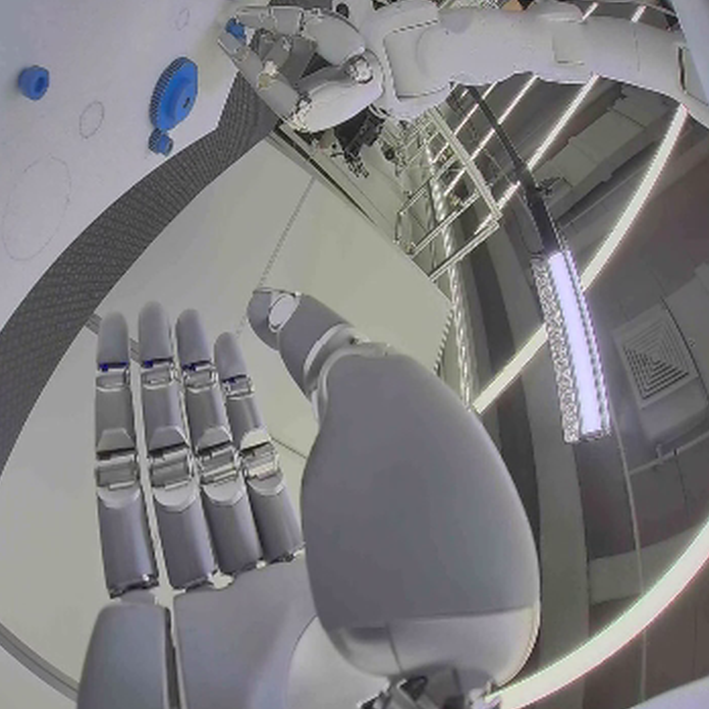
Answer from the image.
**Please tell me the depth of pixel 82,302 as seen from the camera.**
8.1in

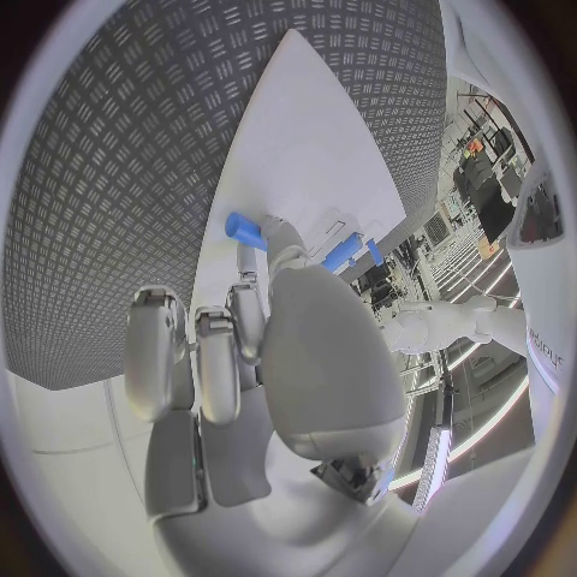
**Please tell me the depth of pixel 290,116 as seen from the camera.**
2.6in

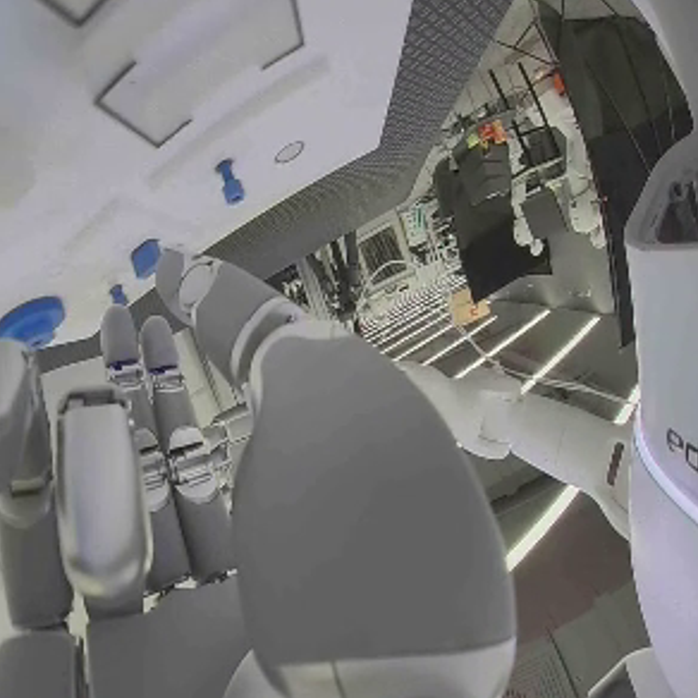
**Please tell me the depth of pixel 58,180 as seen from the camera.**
3.6in

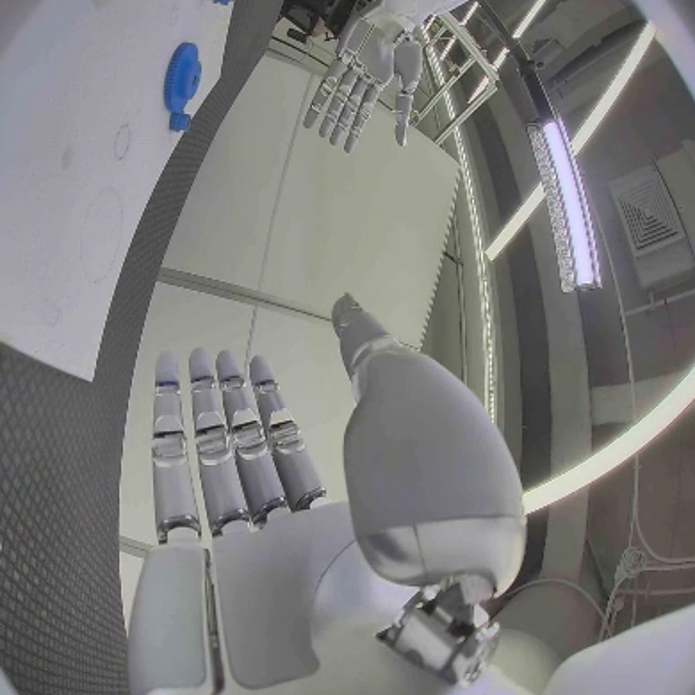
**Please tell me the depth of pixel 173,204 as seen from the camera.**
11.1in

